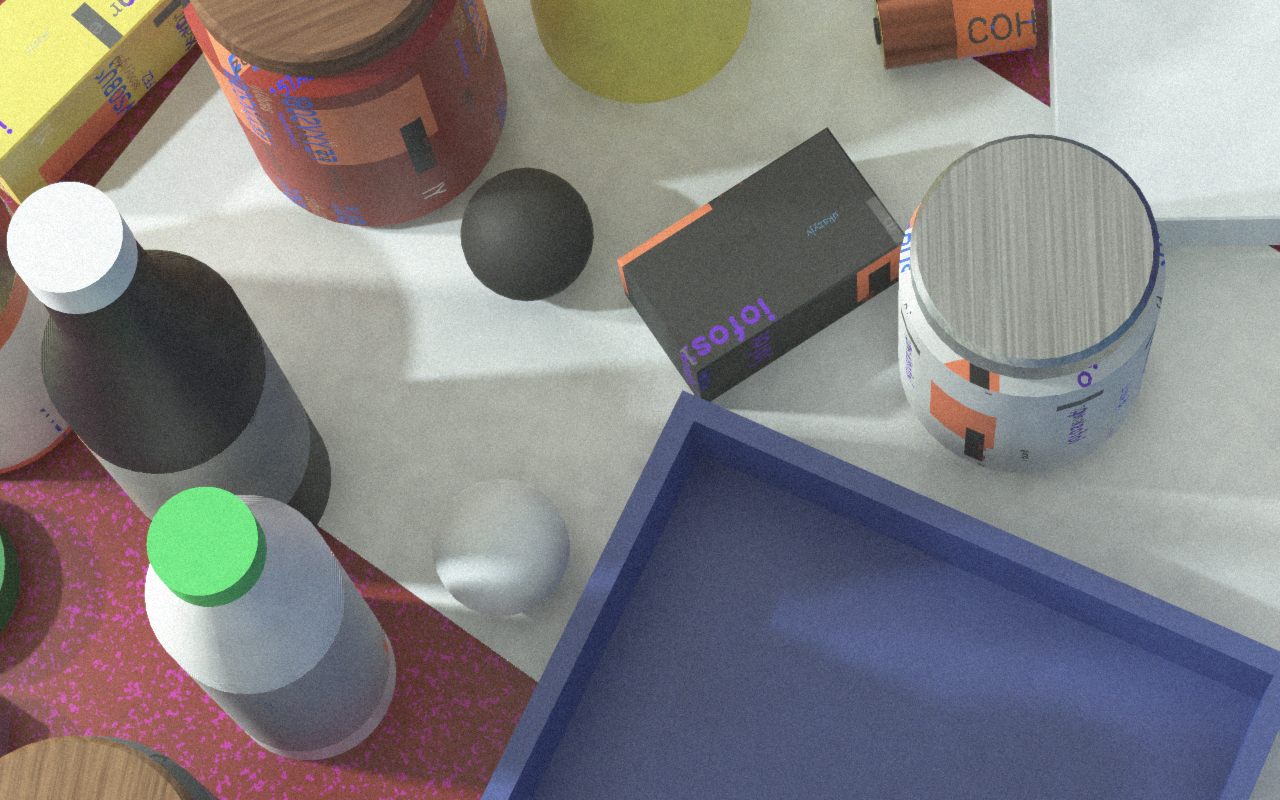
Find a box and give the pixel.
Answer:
[764,266]

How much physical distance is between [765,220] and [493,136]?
10.0 cm

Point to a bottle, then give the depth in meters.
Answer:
[160, 362], 0.872 meters

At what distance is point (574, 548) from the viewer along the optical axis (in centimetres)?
102.4

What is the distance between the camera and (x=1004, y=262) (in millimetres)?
928

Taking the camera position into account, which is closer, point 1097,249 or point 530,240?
point 1097,249

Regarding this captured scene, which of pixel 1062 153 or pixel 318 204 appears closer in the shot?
pixel 1062 153

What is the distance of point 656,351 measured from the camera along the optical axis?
104.1cm

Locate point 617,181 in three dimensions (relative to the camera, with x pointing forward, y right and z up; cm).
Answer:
(105.9, -0.7, 7.2)

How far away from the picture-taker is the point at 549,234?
1.013m

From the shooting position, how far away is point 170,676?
3.354 ft

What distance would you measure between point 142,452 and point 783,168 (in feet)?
0.778

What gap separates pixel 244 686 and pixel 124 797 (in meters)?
0.045

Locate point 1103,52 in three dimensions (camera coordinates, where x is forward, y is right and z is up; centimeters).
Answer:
(103.2, 14.9, 11.2)

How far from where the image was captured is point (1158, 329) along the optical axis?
103.1 cm

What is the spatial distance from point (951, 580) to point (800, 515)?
5.2 cm

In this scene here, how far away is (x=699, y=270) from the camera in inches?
39.81

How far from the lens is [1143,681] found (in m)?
0.995
